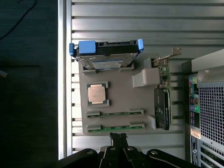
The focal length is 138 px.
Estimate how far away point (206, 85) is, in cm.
30.1
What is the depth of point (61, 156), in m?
0.365
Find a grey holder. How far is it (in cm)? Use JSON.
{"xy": [106, 103], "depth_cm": 35.4}
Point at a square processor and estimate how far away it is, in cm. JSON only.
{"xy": [97, 94], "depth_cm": 35.0}
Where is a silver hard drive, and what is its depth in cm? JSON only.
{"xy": [105, 55], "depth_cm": 22.1}
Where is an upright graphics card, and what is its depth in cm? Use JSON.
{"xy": [163, 105], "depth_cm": 30.0}
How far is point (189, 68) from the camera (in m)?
0.336
